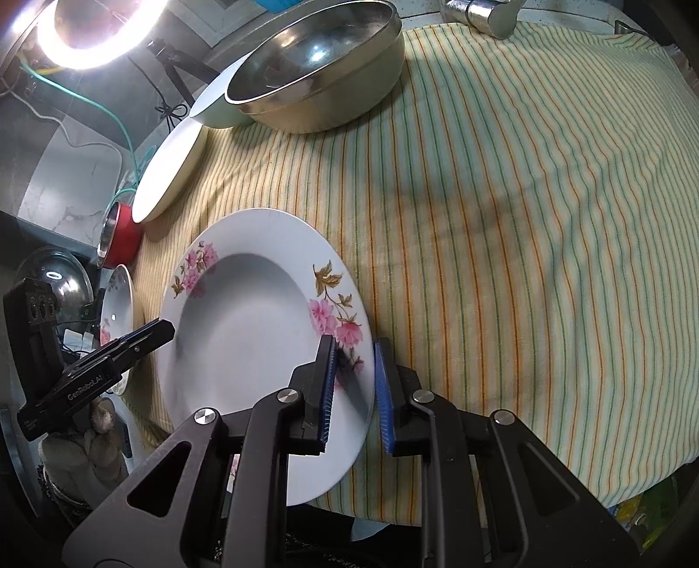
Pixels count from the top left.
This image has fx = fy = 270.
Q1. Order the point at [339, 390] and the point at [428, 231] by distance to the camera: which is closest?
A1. The point at [339, 390].

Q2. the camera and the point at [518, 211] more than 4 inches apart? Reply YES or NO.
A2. YES.

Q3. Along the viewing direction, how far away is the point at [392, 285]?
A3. Roughly 5.8 inches.

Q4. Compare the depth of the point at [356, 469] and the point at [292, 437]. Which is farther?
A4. The point at [356, 469].

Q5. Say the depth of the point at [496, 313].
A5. Roughly 4.8 inches.

